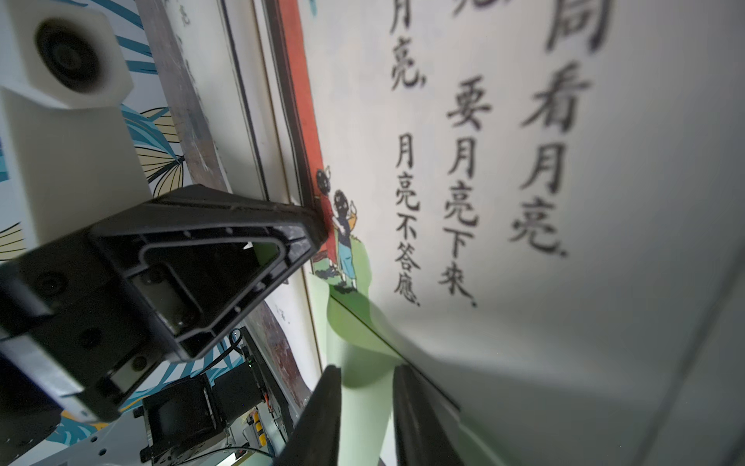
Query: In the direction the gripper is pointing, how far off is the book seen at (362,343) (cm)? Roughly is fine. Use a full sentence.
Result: Projected onto the approach axis, the distance from the fingertips to the book seen at (362,343) comes to 1 cm.
